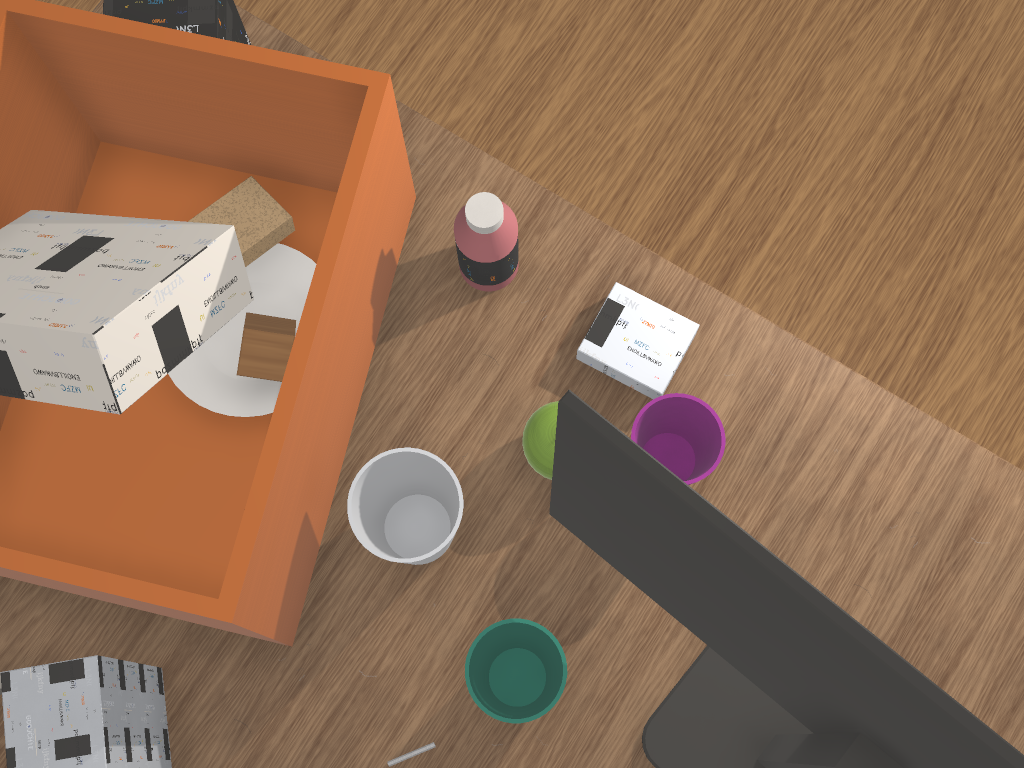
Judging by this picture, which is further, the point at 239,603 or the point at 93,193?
the point at 93,193

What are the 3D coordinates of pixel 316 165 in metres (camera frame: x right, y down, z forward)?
(-0.165, -0.184, 1.100)

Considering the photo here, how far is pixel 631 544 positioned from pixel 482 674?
0.26 m

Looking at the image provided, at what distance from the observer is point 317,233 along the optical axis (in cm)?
113.9

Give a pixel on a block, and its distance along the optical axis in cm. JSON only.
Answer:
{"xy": [265, 346], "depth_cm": 105.2}

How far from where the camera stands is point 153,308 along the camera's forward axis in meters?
0.86

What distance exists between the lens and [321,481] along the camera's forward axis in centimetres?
101.8

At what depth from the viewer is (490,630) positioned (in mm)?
942

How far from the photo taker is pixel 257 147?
3.585 feet

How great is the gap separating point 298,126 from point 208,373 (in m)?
0.22

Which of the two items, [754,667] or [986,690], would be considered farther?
[986,690]

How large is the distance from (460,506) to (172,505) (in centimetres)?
26.7

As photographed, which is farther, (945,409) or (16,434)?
(945,409)

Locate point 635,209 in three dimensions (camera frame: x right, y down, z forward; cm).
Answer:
(20.4, -28.9, 215.9)

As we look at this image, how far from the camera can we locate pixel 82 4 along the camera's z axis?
227.5cm

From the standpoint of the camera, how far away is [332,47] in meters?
2.25

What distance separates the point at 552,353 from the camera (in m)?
1.11

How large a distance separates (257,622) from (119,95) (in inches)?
17.67
